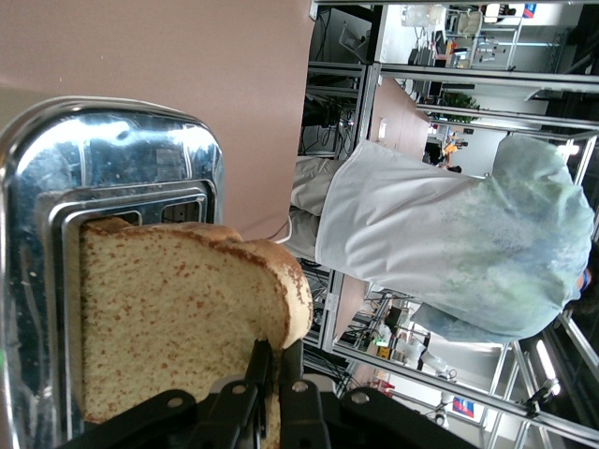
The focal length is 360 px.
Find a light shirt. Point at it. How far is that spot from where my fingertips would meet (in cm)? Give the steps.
Where the fingertips would meet: at (277, 357), depth ~ 16.4 cm
Light shirt: at (441, 242), depth ~ 107.0 cm
Ahead = object depth - fingertip depth = 107.0 - 16.4 = 90.6 cm
Right of the fingertips ~ 42.4 cm
Down from the fingertips ~ -1.0 cm
Straight-line distance = sqrt(ahead**2 + right**2 + down**2) = sqrt(90.6**2 + 42.4**2 + (-1.0)**2) = 100.0 cm
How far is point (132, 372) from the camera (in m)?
0.175
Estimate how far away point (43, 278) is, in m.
0.154
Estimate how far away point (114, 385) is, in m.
0.178
